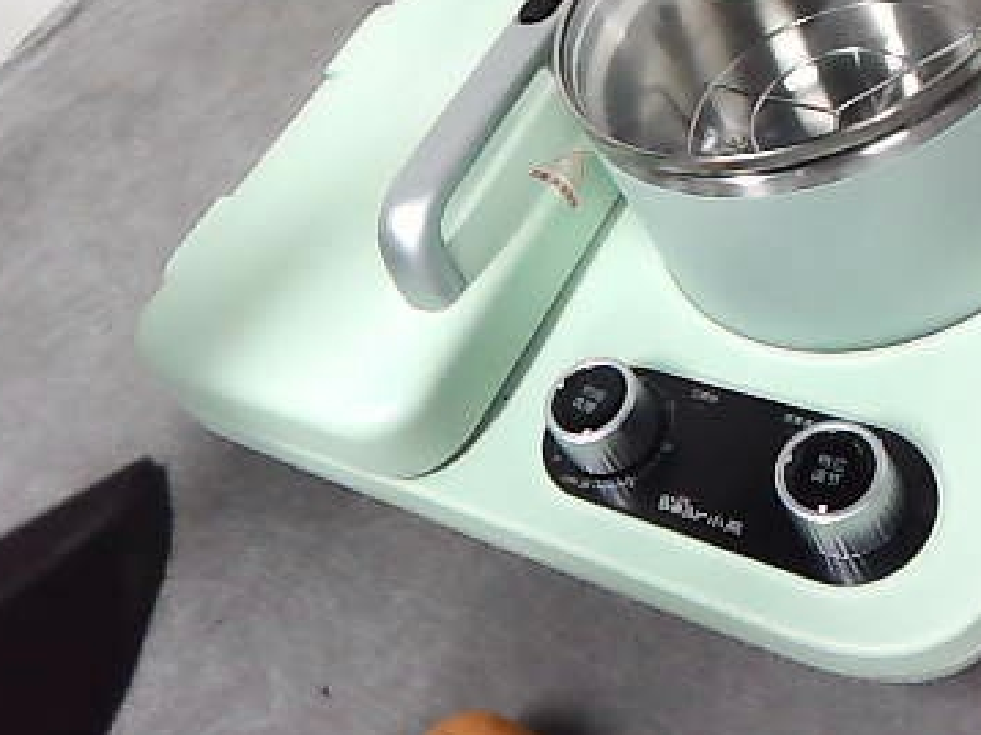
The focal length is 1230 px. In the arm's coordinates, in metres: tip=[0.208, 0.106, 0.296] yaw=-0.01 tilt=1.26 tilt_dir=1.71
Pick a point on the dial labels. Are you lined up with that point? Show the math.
Dial labels: at (702, 508)
Going straight down, the gripper lands: below the image
Gap right in the image ≈ -0.061 m
Gap up in the image ≈ 0.150 m
Image right, in the arm's axes = (cos(yaw), sin(yaw)) = (cos(-0.01), sin(-0.01)) = (1.000, -0.010)
Image up, in the arm's axes = (-sin(yaw), cos(yaw)) = (0.010, 1.000)
Move = gap right × image right + gap up × image up = -0.061 × (1.000, -0.010) + 0.150 × (0.010, 1.000) = (-0.059, 0.151) m
Target = tip + move = (0.208, 0.106) + (-0.059, 0.151) = (0.149, 0.257) m
Distance to move = √((-0.059)² + 0.151²) = 0.162 m
Lined up (within 0.02 m)? 0.162 ≥ 0.02, so no
